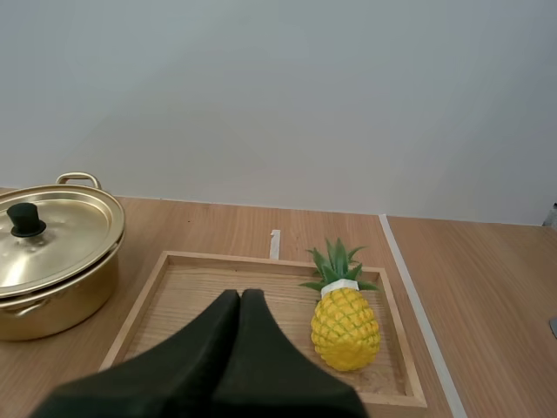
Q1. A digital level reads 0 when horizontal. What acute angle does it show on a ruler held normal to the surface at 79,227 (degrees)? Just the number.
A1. 80

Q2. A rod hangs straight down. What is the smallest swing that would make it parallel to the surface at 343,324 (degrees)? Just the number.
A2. 62

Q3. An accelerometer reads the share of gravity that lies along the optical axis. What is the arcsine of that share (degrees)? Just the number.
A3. 32

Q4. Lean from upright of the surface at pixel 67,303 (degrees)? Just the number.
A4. 12

